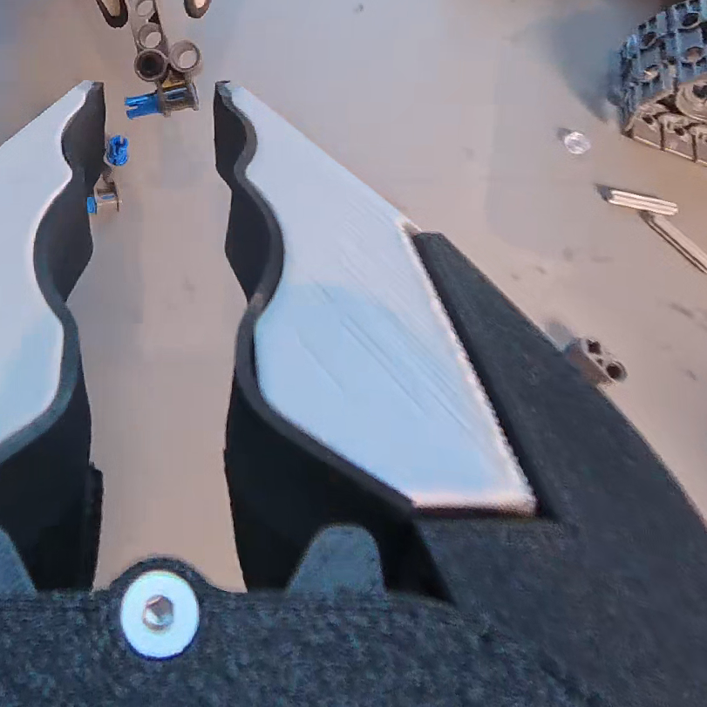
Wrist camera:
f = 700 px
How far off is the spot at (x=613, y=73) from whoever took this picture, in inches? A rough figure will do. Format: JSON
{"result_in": 11}
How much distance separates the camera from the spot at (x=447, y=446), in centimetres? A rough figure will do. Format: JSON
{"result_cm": 8}
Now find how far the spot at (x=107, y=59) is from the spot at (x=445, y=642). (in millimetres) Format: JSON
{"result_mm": 209}
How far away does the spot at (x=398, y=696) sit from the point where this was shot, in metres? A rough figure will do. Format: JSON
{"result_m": 0.06}
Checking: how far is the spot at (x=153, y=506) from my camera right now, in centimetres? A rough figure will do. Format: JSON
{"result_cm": 18}
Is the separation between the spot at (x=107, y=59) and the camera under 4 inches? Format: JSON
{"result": false}
